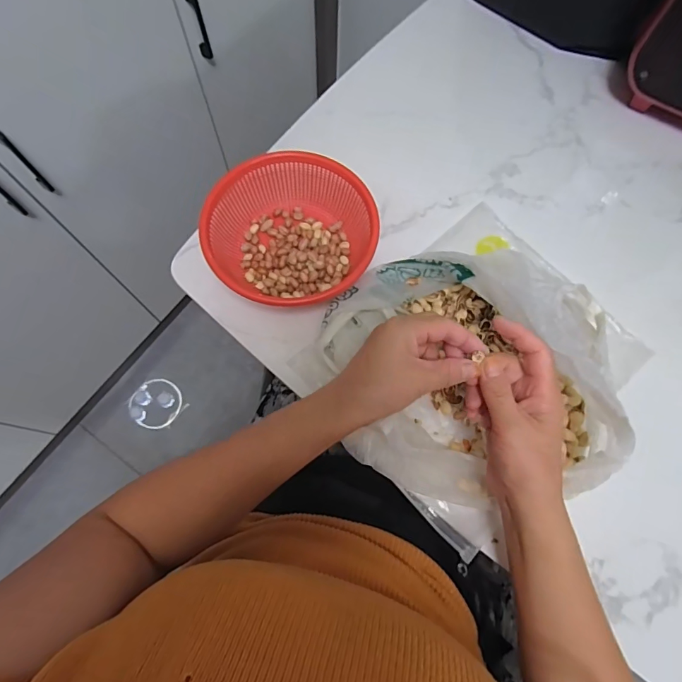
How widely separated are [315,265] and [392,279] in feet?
0.276

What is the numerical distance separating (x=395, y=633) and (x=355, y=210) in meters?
0.385

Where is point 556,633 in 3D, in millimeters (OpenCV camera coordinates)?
(153, 207, 291)

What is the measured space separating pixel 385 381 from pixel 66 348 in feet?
3.389

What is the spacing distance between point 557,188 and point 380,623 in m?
0.511

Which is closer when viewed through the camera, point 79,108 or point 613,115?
point 613,115

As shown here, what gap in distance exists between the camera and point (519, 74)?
58.2 cm

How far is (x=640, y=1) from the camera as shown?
0.496 metres

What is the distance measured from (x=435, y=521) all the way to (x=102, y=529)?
272 mm

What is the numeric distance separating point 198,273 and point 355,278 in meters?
0.181

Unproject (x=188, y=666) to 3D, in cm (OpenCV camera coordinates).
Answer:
(-7.1, 15.2, 19.2)

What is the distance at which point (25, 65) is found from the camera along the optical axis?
54.6 centimetres

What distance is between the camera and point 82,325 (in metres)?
1.038

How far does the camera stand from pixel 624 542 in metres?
0.379

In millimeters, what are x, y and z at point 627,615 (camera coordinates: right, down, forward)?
(252, 241, 360)

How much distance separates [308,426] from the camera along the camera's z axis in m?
0.297

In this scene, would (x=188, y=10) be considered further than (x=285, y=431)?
Yes

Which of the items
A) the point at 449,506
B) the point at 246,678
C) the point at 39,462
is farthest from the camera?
the point at 39,462

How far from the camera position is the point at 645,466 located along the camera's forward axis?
1.673ft

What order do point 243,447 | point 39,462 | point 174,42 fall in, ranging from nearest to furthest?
1. point 243,447
2. point 174,42
3. point 39,462

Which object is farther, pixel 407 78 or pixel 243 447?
pixel 407 78

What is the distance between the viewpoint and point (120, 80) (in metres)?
0.681

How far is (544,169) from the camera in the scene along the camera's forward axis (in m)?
0.522
